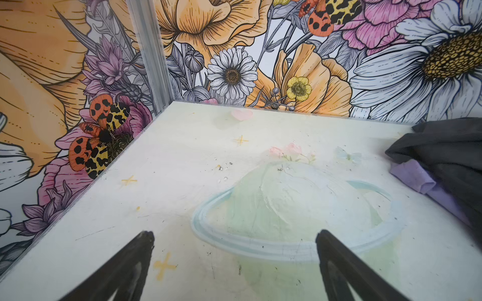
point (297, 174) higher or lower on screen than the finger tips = higher
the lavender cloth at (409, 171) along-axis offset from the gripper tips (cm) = 14.0
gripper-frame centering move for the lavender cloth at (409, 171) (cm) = 25.7 right, 5.5 down
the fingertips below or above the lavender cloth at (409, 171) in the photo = below
